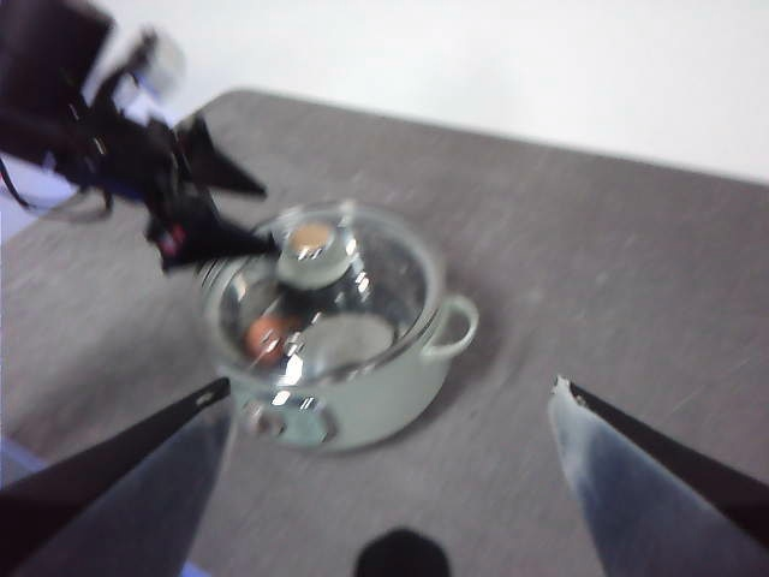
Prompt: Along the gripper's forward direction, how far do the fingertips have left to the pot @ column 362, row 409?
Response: 28.7 cm

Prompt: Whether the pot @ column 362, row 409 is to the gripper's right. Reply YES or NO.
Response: NO

